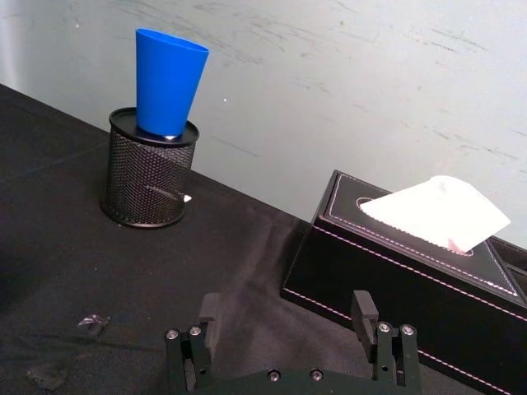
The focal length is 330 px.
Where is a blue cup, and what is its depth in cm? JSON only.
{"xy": [170, 62], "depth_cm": 26.3}
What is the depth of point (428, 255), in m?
0.26
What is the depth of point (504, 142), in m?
0.55
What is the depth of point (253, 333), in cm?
26.3
